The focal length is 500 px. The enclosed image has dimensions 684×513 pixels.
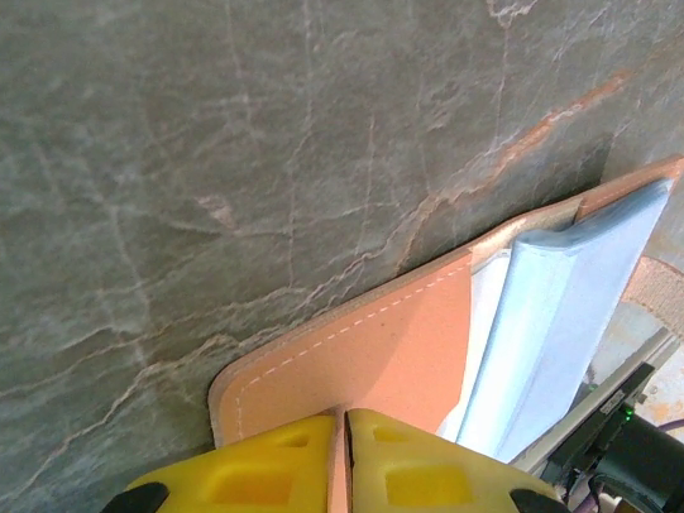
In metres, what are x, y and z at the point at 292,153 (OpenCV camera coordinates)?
(-0.006, -0.013, 0.063)

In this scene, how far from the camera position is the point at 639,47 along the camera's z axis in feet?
0.40

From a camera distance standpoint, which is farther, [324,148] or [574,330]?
[574,330]

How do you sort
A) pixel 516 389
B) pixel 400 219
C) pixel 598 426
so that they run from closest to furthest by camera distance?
pixel 400 219 → pixel 516 389 → pixel 598 426

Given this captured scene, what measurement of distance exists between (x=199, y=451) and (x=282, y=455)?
0.57 inches

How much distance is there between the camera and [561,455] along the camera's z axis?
0.37 m

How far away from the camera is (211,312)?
6.6cm

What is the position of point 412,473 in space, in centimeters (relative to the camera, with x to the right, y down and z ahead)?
(1.0, 3.1, 7.1)

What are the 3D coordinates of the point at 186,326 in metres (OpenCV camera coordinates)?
(-0.020, 0.009, 0.064)

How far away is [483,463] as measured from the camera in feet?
0.23

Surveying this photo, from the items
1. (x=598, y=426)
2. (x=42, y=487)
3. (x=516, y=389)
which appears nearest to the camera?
(x=42, y=487)

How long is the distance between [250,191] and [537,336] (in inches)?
3.69

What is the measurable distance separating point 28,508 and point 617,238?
0.454 feet

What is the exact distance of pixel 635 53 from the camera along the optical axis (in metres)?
0.12

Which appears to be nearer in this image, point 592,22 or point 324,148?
point 324,148

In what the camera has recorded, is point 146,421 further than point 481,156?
No

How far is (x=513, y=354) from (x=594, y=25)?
0.08 m

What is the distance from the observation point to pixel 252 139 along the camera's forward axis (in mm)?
58

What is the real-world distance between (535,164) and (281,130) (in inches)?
2.90

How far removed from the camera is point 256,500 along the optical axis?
0.237 ft

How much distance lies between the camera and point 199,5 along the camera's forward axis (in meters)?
0.05

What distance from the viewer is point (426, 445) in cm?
7.6

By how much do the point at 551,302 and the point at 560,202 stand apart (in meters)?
0.03
